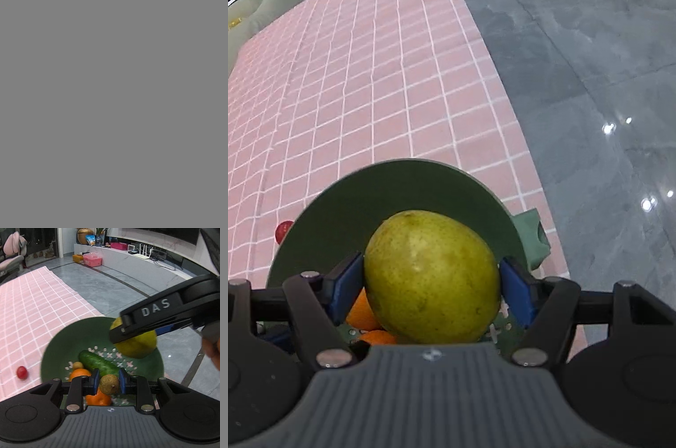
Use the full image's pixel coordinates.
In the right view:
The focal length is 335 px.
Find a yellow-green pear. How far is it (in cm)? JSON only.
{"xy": [432, 277], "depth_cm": 11.3}
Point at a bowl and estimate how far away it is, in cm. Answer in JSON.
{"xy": [403, 186], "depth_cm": 25.3}
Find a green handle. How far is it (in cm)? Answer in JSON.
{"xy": [534, 235], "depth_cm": 17.5}
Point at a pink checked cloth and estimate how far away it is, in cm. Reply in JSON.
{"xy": [358, 70], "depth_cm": 47.7}
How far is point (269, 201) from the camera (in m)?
0.406
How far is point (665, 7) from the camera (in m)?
0.831
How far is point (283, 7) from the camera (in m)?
1.204
